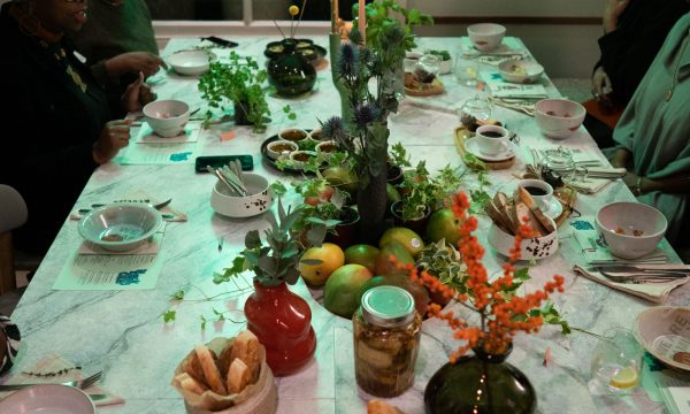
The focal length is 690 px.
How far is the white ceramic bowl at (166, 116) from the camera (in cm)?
229.5
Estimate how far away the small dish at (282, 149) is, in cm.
211.3
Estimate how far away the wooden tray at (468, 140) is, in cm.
215.7
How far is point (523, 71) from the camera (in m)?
2.691
